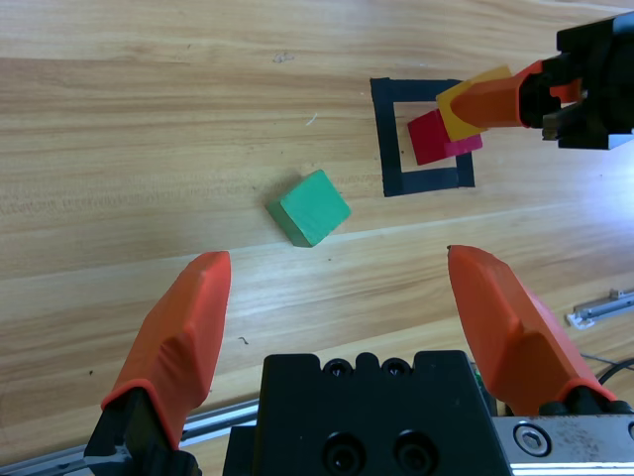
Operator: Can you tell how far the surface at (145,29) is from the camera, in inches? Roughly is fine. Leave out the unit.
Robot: 11
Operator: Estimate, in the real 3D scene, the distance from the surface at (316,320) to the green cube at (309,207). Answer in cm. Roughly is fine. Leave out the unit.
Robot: 10
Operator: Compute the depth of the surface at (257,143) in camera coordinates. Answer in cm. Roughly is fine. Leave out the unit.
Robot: 30
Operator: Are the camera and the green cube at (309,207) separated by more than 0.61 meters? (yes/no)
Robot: No
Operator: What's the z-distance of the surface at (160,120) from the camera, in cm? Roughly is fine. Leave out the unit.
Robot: 28
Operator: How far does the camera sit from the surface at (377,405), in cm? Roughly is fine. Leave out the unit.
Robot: 7
